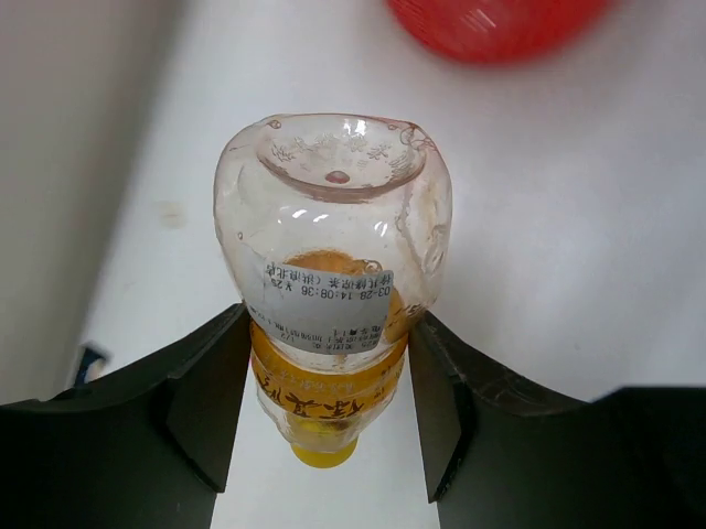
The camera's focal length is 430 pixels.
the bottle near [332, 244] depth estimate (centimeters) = 11
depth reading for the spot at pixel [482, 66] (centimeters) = 32
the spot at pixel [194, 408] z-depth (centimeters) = 10
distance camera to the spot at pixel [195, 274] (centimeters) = 39
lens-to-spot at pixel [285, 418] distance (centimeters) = 14
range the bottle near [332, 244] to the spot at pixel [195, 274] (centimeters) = 31
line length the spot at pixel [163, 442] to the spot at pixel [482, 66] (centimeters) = 33
